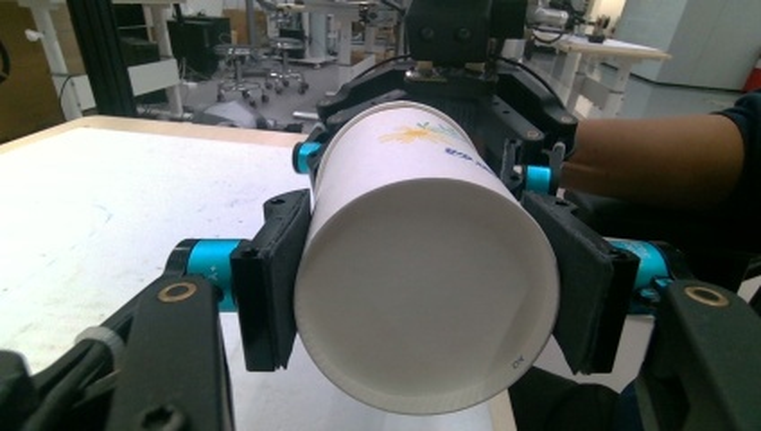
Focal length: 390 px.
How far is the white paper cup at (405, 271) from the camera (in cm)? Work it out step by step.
Real span ≈ 5.2 cm
Edge pixels: (307, 350), (507, 191)
Span in pixels = √((507 - 307)² + (350 - 191)²) = 256 px
Depth = focal length × real span / span in pixels = 390 × 5.2 / 256 = 7.9 cm
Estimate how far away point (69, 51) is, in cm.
178.7
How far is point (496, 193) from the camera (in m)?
0.074
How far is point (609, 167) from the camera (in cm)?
30.3
